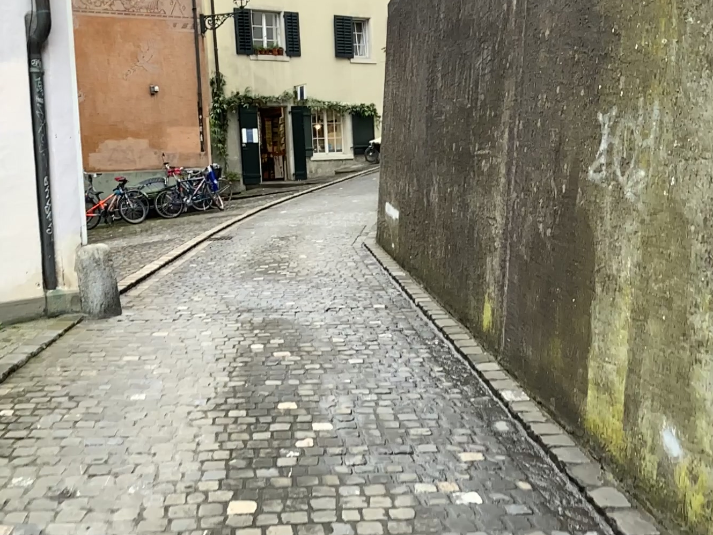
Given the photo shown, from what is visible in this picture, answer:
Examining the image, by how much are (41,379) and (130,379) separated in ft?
1.68

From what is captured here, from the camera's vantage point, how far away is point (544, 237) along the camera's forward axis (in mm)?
4248

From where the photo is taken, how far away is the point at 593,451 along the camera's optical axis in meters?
3.65

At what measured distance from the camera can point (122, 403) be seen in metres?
4.48

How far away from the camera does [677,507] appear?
2905mm

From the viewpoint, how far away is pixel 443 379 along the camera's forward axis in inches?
192

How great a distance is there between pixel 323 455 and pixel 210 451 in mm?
506

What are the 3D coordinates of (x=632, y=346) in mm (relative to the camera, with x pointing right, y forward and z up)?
(1010, 3255, -290)

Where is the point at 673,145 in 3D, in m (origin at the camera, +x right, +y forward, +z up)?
(1.06, 2.98, 0.41)

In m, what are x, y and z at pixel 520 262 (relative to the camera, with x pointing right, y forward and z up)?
(0.86, 4.62, 0.03)

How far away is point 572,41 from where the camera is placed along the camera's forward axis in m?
3.98

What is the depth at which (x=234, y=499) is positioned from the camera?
3.33m

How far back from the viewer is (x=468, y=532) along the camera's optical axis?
3073mm

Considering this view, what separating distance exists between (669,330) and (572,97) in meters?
1.39

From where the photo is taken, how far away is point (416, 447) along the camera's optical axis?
153 inches
